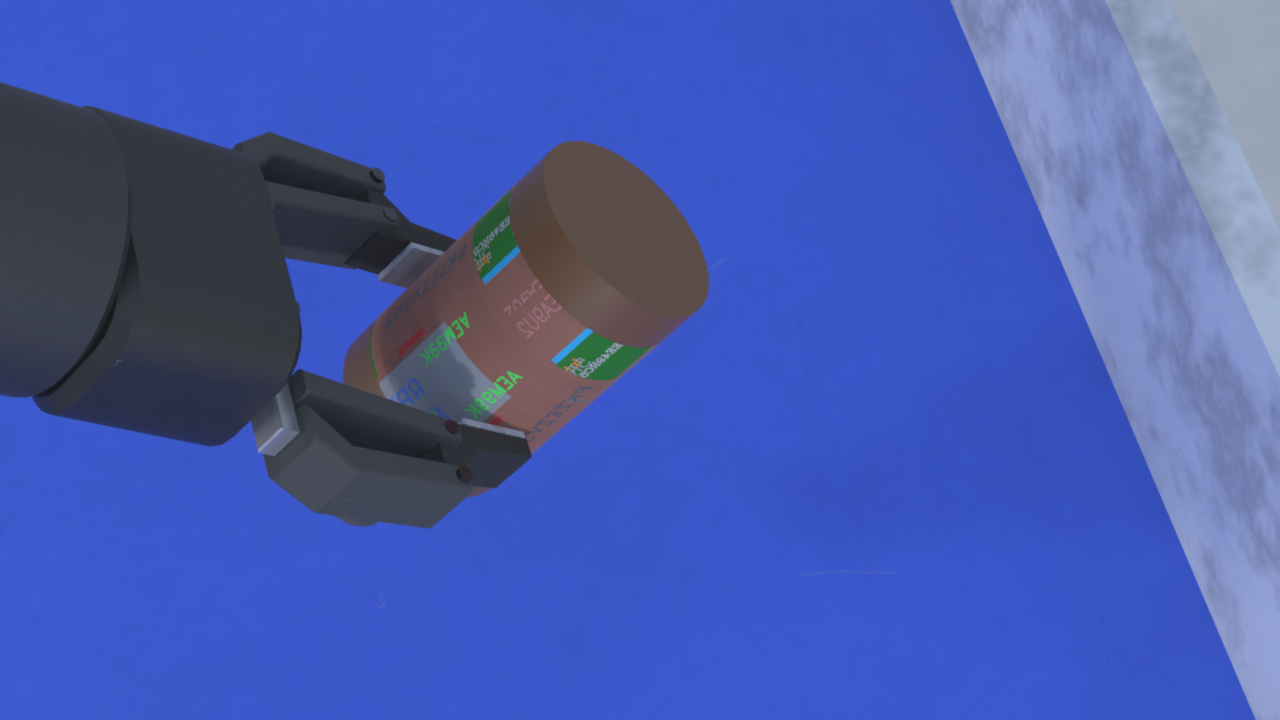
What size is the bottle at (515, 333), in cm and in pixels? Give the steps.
Real size ≈ 9.1 cm
Edge pixels: (432, 413), (664, 192)
Size in the image = √((664 - 432)² + (413 - 192)²) = 320 px
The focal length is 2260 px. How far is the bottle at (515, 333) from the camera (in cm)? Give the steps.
Depth = focal length · real size / size in the image = 2260 · 9.1 / 320 = 64.3 cm
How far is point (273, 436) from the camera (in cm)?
57.3
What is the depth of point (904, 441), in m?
0.801
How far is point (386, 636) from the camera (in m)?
0.767
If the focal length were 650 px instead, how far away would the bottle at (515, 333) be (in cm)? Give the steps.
Depth = focal length · real size / size in the image = 650 · 9.1 / 320 = 18.5 cm
